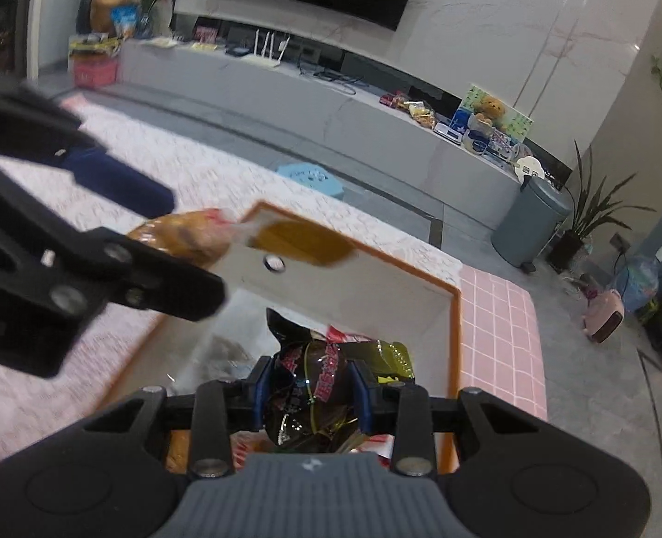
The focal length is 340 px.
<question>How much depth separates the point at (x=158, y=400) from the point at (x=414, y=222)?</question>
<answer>1.41 metres</answer>
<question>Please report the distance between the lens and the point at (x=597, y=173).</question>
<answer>1.46 metres</answer>
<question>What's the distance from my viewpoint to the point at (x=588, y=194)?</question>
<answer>1.47 metres</answer>
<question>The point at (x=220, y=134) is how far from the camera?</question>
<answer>1.55 metres</answer>
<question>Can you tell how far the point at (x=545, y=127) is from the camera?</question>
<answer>1.50 metres</answer>
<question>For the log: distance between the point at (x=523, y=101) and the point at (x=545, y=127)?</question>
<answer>0.18 metres</answer>
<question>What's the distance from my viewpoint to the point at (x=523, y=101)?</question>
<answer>1.47 metres</answer>
